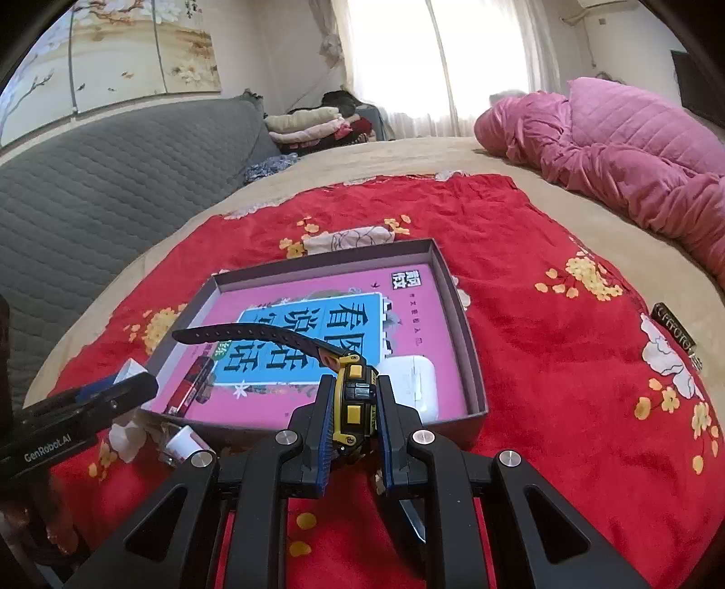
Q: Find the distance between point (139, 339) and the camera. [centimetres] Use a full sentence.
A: Along the camera's viewing axis, point (139, 339) is 31.6 centimetres out.
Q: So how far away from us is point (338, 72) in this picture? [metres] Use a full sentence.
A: The depth of point (338, 72) is 1.975 metres.
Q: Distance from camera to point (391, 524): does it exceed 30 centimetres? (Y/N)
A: N.
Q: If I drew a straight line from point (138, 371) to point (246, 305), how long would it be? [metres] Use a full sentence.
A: The direct distance between point (138, 371) and point (246, 305) works out to 0.187 metres.
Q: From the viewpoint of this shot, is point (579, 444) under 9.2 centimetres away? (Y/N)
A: N.
